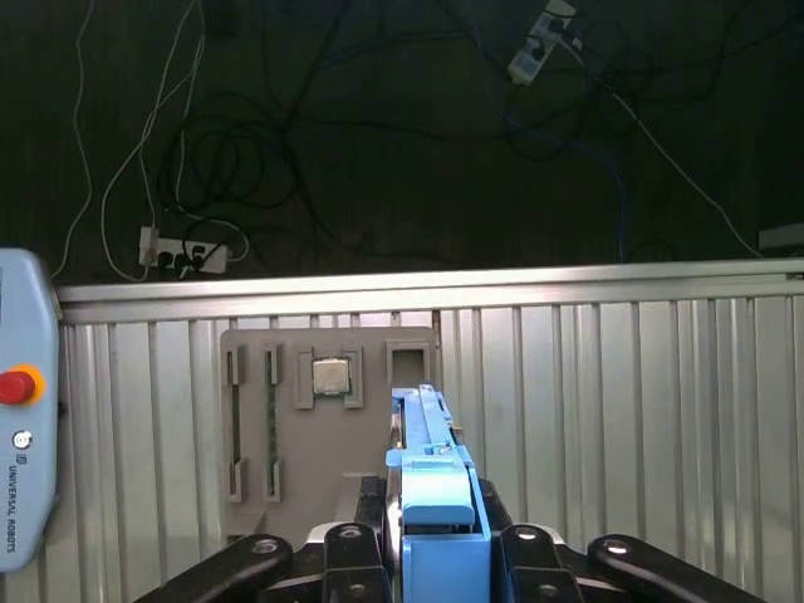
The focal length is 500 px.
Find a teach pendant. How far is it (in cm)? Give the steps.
Location: (19, 427)
Endpoints: (29, 251), (29, 560)
Apparent size = 560 − 251 = 309 px
Actual size ≈ 28.4 cm
Distance from the camera = focal length × actual size / apparent size = 500 × 28.4 / 309 = 46.0 cm
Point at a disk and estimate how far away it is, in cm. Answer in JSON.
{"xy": [432, 470], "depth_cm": 13.3}
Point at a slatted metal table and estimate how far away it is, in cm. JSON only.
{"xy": [602, 401], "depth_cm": 49.8}
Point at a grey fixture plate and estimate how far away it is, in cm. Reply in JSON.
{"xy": [270, 413], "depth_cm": 46.9}
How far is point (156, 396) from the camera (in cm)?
48.9
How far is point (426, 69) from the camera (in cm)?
132.0
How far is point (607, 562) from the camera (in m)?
0.104
